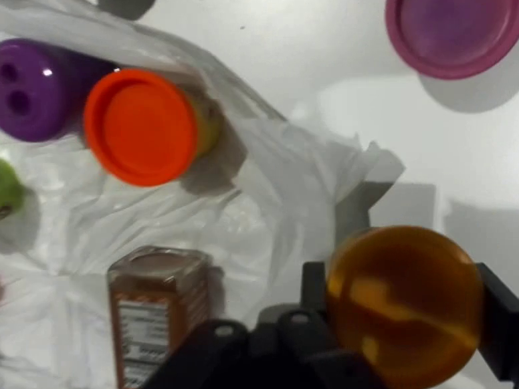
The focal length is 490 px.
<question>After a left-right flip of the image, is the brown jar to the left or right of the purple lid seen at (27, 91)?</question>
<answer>left</answer>
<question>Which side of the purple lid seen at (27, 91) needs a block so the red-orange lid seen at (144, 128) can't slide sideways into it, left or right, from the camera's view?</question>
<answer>right</answer>
